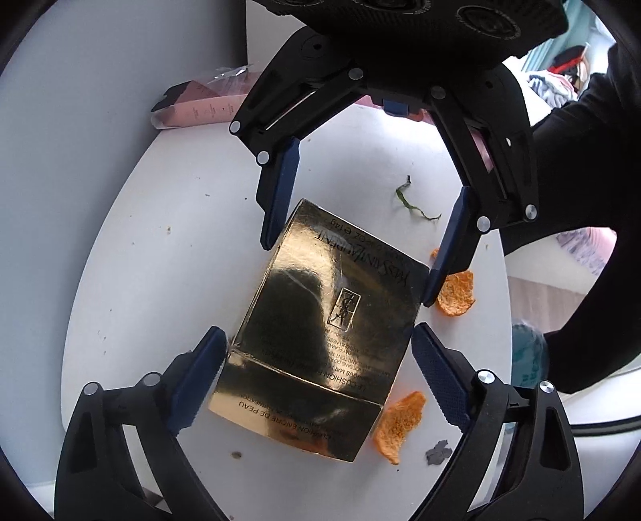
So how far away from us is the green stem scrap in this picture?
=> 19.2 centimeters
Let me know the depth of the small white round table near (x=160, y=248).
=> 14.9 centimeters
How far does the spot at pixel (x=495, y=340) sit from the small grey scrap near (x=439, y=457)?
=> 9.7 centimeters
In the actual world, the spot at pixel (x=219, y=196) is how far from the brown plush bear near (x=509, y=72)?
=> I can't tell, because I don't see any brown plush bear.
